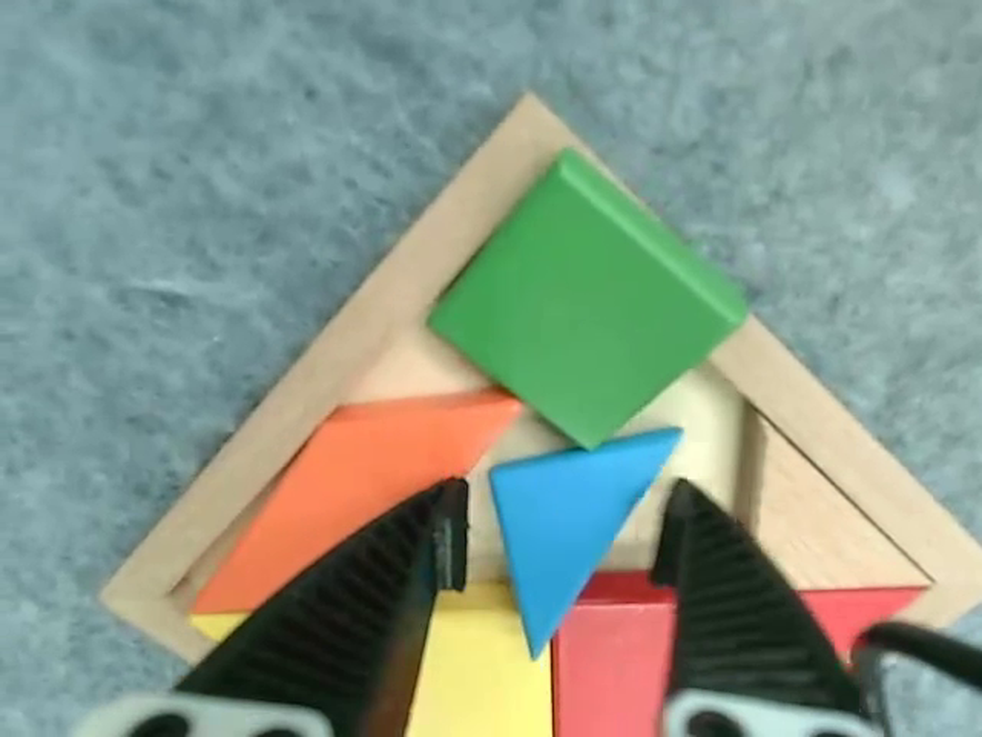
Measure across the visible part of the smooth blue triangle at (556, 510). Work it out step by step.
Real size ≈ 2.5 cm
Edges: (492, 468), (610, 546)
Size in the image = √((610 − 492)² + (546 − 468)²) = 141 px
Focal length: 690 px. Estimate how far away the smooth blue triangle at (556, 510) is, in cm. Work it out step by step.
Depth = focal length × real size ÷ size in the image = 690 × 2.5 ÷ 141 = 12.2 cm
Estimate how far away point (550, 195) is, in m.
0.095
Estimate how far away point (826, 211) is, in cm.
11.2
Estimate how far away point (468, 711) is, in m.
0.137
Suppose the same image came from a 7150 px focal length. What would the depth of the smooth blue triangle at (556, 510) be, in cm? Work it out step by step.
Depth = focal length × real size ÷ size in the image = 7150 × 2.5 ÷ 141 = 126.8 cm
